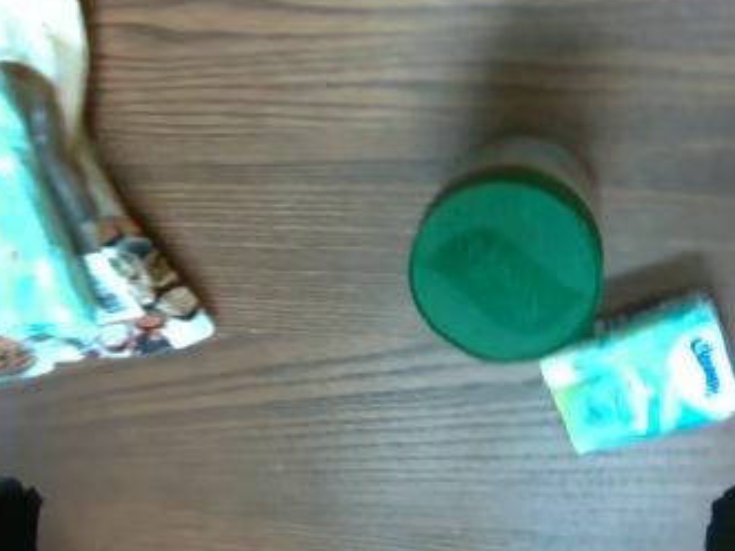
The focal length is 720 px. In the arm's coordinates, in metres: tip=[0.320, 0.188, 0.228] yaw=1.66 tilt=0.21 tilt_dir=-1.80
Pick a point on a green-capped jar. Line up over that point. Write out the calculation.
Green-capped jar: pixel (509, 252)
Spot straight below the gripper: (489, 202)
Error right in the image ≈ 0.008 m
Error up in the image ≈ -0.017 m
Image right, in the arm's axes = (cos(yaw), sin(yaw)) = (cos(1.66), sin(1.66)) = (-0.089, 0.996)
Image up, in the arm's axes = (-sin(yaw), cos(yaw)) = (-0.996, -0.089)
Move = error right · image right + error up · image up = 0.008 · (-0.089, 0.996) + (-0.017) · (-0.996, -0.089) = (0.016, 0.009) m
Target = tip + move = (0.320, 0.188) + (0.016, 0.009) = (0.336, 0.197) m
Distance to move = √(0.016² + 0.009²) = 0.018 m
Lined up before the move (within 0.02 m)? 0.018 < 0.02, so yes
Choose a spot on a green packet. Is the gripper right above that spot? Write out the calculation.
Green packet: pixel (642, 383)
Spot straight below the gripper: (489, 202)
Error right in the image ≈ 0.064 m
Error up in the image ≈ -0.091 m
Image right, in the arm's axes = (cos(yaw), sin(yaw)) = (cos(1.66), sin(1.66)) = (-0.089, 0.996)
Image up, in the arm's axes = (-sin(yaw), cos(yaw)) = (-0.996, -0.089)
Move = error right · image right + error up · image up = 0.064 · (-0.089, 0.996) + (-0.091) · (-0.996, -0.089) = (0.085, 0.072) m
Target = tip + move = (0.320, 0.188) + (0.085, 0.072) = (0.405, 0.260) m
Distance to move = √(0.085² + 0.072²) = 0.111 m
Lined up (within 0.02 m)? 0.111 ≥ 0.02, so no
